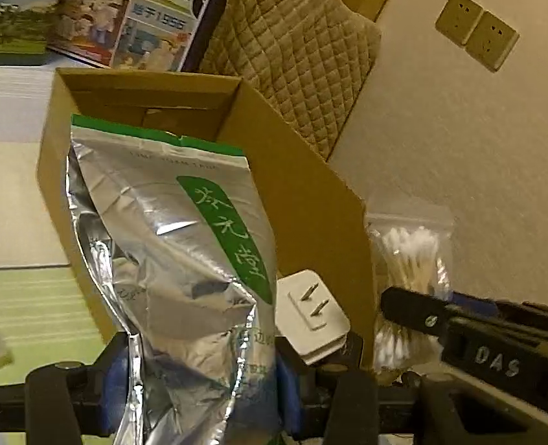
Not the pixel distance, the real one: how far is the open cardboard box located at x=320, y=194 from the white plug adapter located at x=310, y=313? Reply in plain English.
A string stretched from the open cardboard box located at x=320, y=194 to the white plug adapter located at x=310, y=313 would measure 162 mm.
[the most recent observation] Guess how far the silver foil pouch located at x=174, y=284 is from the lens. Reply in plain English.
Along the camera's viewing axis, the silver foil pouch located at x=174, y=284 is 134 mm out.
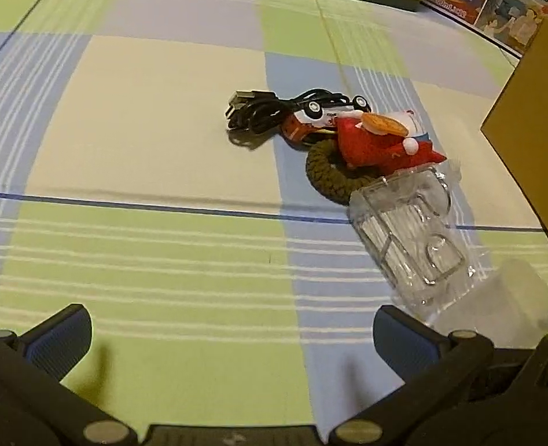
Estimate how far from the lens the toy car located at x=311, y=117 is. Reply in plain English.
The depth of the toy car located at x=311, y=117 is 259 mm.
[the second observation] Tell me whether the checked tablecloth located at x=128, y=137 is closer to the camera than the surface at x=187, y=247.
No.
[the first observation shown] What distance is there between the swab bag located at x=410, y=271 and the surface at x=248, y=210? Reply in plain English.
The actual distance between the swab bag located at x=410, y=271 and the surface at x=248, y=210 is close to 130 mm.
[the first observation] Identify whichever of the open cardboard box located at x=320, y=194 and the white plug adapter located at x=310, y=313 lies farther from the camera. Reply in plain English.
As for the open cardboard box located at x=320, y=194 and the white plug adapter located at x=310, y=313, the farther away is the open cardboard box.
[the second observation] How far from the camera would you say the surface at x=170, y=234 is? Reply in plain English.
In camera coordinates, the surface at x=170, y=234 has a depth of 216 mm.
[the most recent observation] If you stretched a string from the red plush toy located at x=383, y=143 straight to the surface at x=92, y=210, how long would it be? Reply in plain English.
Between the red plush toy located at x=383, y=143 and the surface at x=92, y=210, the distance is 165 mm.
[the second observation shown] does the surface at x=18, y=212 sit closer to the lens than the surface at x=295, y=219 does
Yes.
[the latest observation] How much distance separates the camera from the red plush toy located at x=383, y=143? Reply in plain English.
The range from the camera to the red plush toy located at x=383, y=143 is 240 mm.
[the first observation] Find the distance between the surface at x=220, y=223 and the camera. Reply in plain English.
The distance from the camera to the surface at x=220, y=223 is 149 mm.
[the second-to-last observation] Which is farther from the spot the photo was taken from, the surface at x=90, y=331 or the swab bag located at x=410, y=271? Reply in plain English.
Given the surface at x=90, y=331 and the swab bag located at x=410, y=271, the farther one from the lens is the surface at x=90, y=331.
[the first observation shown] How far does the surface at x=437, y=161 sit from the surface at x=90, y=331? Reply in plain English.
The surface at x=90, y=331 and the surface at x=437, y=161 are 732 mm apart.
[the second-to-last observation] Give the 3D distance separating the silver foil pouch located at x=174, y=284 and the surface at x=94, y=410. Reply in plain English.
The straight-line distance between the silver foil pouch located at x=174, y=284 and the surface at x=94, y=410 is 50 mm.
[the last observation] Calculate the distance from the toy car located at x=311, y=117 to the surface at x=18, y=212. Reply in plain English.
The segment joining the toy car located at x=311, y=117 and the surface at x=18, y=212 has a length of 178 mm.
